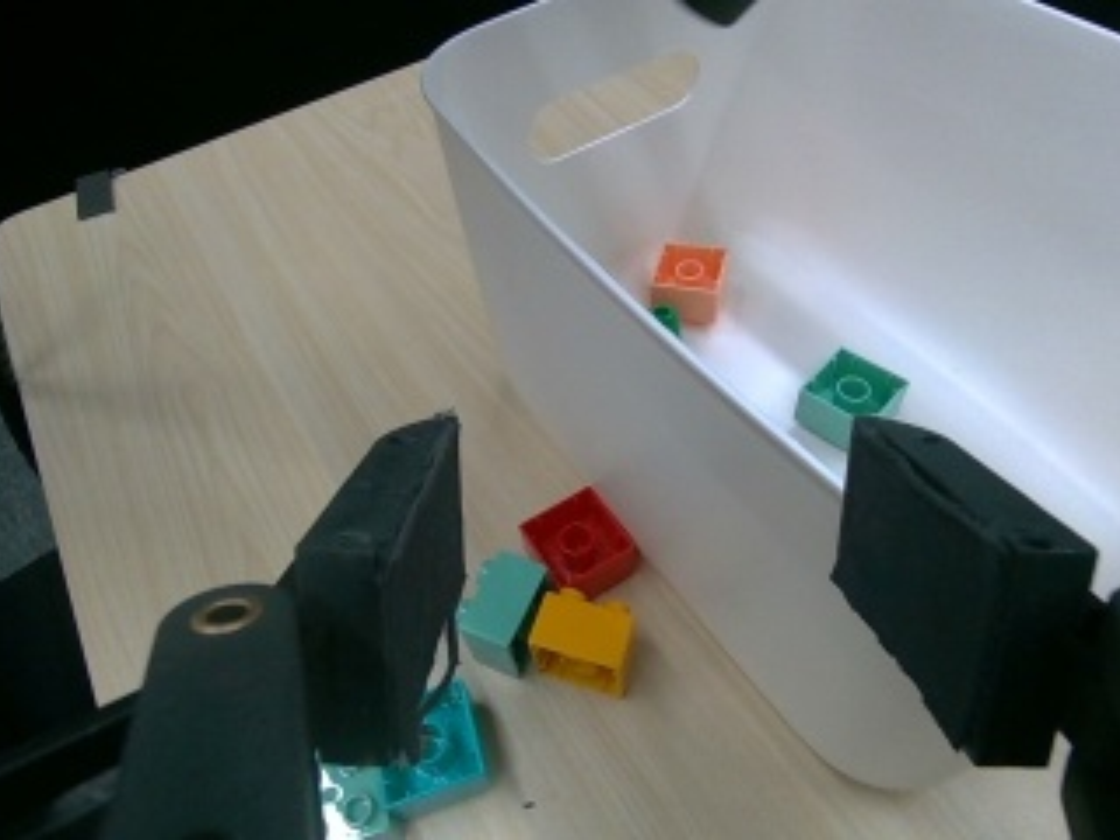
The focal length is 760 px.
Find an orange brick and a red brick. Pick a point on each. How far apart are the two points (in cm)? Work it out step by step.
Orange brick: pixel (691, 278), depth ≈ 34.7 cm
Red brick: pixel (582, 537), depth ≈ 28.4 cm
Offset in the image plane ≈ 11.9 cm
Depth offset = 34.7 − 28.4 = 6.3 cm
Distance = √(offset in the image plane² + depth offset²) = √(11.9² + 6.3²) = 13.5 cm
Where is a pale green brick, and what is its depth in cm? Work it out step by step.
Location: (502, 614)
Edges: (487, 666), (516, 554)
Apparent size = √((516 − 487)² + (666 − 554)²) = 116 px
Actual size ≈ 3.9 cm
Distance = focal length × actual size ÷ apparent size = 760 × 3.9 ÷ 116 = 25.6 cm
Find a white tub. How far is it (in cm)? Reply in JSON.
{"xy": [670, 509], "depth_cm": 22.7}
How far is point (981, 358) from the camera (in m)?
0.317
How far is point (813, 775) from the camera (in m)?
0.245
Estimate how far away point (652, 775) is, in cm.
24.9
